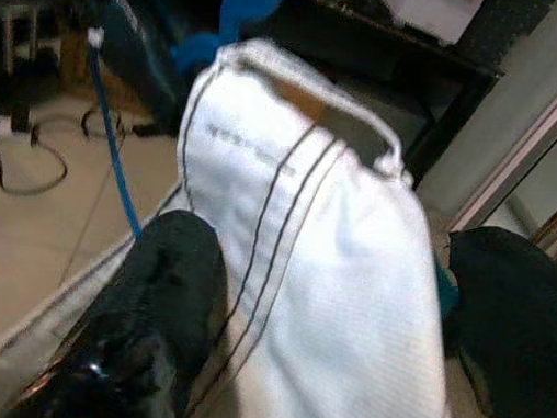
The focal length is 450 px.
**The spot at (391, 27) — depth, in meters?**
I'd estimate 1.004 meters.

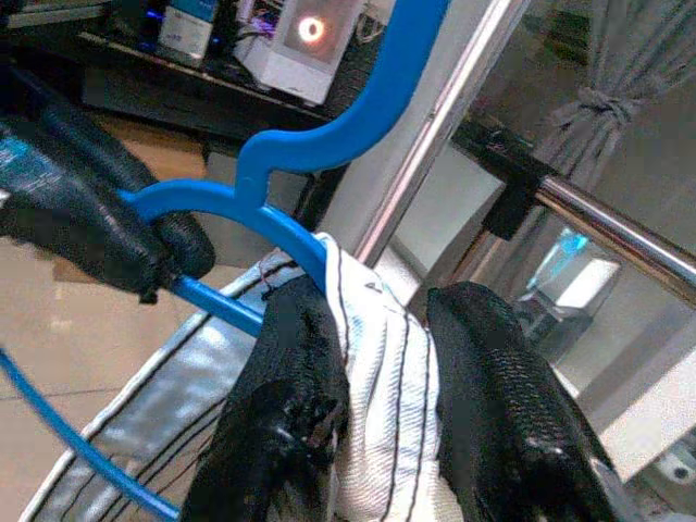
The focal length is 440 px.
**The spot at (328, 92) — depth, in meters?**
I'd estimate 1.188 meters.

